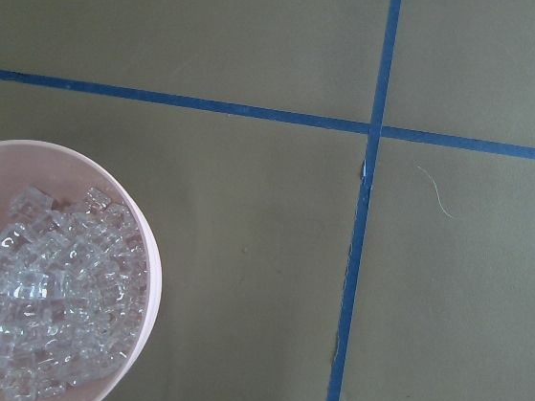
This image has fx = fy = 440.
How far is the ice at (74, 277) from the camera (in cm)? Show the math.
Real span ≈ 14.2 cm
Edge pixels: (74, 204), (74, 386)
Apparent span = 386 - 204 = 182 px
Depth = focal length * real span / apparent span = 440 * 14.2 / 182 = 34.3 cm
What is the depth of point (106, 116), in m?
0.411
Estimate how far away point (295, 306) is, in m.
0.378
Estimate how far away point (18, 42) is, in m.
0.426
